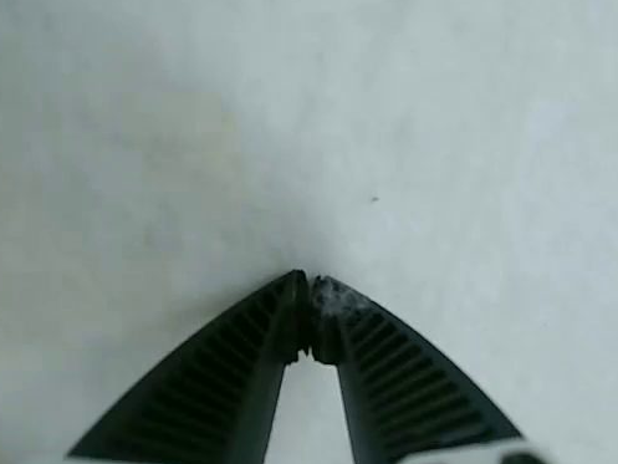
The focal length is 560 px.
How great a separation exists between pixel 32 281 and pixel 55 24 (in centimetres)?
5.5

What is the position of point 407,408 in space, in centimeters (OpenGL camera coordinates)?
(1.6, -2.9, -9.1)

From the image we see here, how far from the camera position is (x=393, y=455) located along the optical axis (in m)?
0.083

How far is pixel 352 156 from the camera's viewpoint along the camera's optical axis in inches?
5.24

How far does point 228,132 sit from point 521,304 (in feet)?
0.300

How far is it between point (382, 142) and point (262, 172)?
29mm

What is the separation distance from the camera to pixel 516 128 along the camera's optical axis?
0.138m

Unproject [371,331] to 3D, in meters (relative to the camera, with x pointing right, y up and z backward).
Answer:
(0.012, -0.019, -0.108)

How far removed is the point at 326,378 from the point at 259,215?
0.161ft

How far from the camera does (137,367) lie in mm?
138

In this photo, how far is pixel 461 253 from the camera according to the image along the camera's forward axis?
0.145m

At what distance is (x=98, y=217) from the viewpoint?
0.418 feet

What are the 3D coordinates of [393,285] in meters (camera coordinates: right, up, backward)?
(0.022, -0.014, -0.144)

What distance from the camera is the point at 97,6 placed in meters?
0.117

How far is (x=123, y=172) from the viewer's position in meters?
0.126

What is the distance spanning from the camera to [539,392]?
16.5 cm

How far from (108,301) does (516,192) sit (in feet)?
0.340
